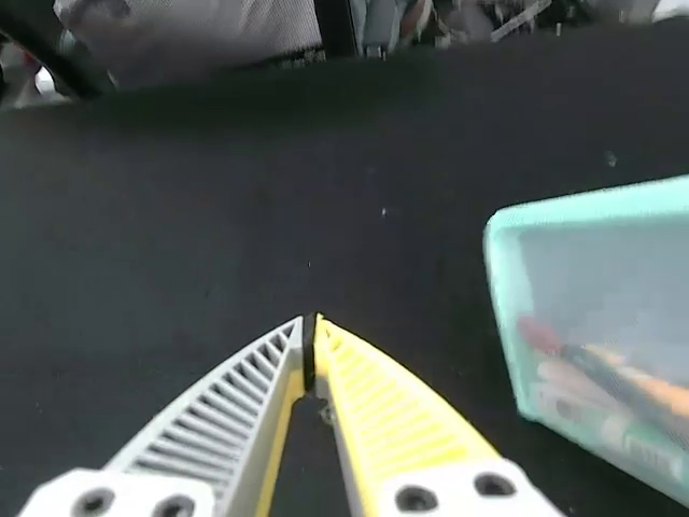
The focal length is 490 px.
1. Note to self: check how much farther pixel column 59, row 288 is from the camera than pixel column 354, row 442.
28.2 cm.
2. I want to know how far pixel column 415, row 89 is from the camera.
43.2 cm.
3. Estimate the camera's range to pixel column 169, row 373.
32.6 cm.
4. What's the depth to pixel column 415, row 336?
32.1 cm.
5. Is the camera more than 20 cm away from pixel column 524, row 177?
Yes.
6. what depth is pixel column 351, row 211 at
37.6 cm.
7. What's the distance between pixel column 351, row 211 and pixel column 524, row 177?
13.5 cm.
